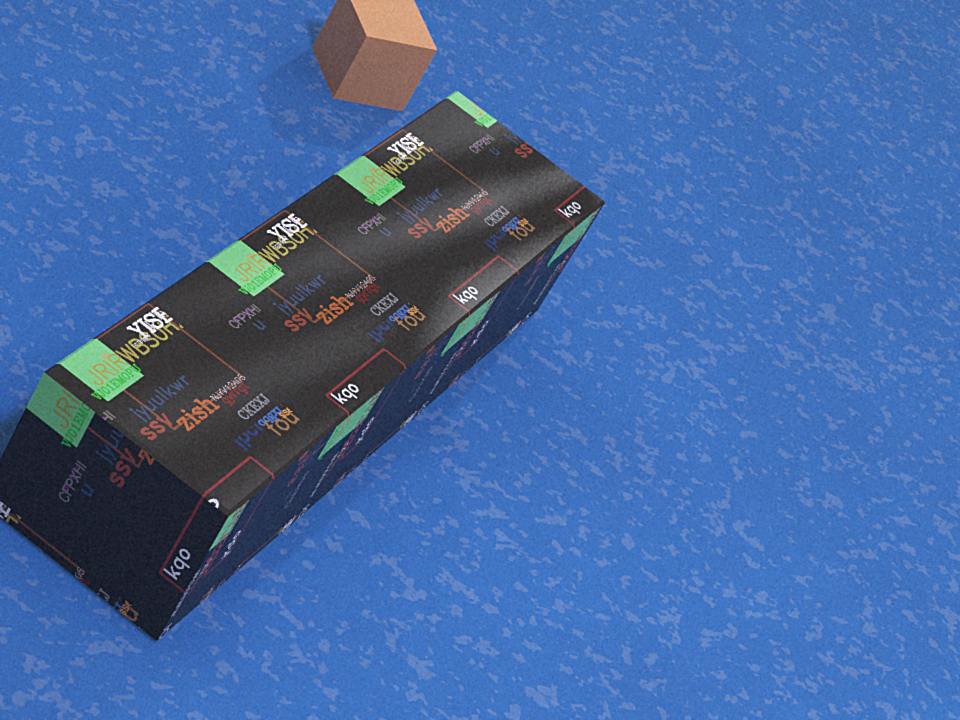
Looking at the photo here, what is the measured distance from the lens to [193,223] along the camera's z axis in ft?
2.433

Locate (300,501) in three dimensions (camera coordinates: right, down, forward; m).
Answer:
(-0.041, 0.032, 0.662)

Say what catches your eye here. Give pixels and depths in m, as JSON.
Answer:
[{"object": "cube", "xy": [374, 51], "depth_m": 0.808}]

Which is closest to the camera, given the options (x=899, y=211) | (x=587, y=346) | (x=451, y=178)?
(x=451, y=178)

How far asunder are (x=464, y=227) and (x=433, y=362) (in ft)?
0.142

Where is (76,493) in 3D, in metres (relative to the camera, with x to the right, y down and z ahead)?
(-0.086, 0.028, 0.617)

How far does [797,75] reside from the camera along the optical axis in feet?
3.138

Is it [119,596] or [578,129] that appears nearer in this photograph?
[119,596]

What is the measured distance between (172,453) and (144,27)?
22.4 centimetres

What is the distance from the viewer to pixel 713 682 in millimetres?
701

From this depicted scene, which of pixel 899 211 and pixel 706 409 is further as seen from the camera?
pixel 899 211

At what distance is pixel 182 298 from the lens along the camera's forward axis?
646mm

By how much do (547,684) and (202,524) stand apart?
10.8 centimetres

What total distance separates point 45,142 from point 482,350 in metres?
0.124

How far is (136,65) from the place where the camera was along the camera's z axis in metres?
0.783

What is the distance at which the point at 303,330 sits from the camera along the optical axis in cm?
65.8

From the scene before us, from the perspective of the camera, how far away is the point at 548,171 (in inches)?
29.83

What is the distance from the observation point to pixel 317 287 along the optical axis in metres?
0.673
